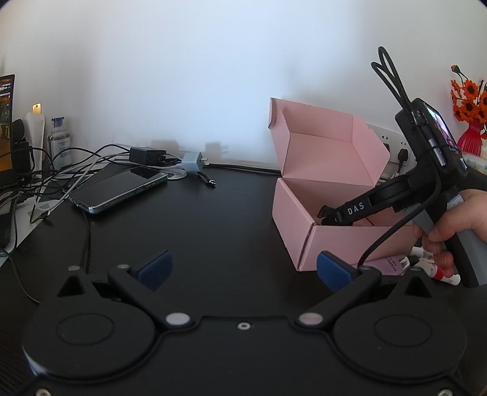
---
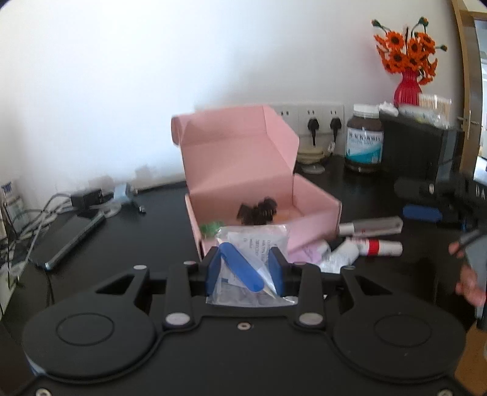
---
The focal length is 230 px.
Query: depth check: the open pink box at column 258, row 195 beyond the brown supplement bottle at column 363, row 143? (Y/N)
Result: N.
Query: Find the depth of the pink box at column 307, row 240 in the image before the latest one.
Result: 20.4cm.
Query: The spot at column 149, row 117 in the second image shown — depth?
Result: 47.0cm.
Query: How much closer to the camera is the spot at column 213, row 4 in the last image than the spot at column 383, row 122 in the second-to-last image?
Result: 13.0cm.
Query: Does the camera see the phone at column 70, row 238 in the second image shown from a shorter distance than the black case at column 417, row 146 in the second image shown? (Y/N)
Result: Y.
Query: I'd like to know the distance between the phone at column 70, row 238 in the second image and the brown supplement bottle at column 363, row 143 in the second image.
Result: 63.1cm.
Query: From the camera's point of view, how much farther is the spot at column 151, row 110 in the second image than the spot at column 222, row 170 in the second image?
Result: 11.9cm.
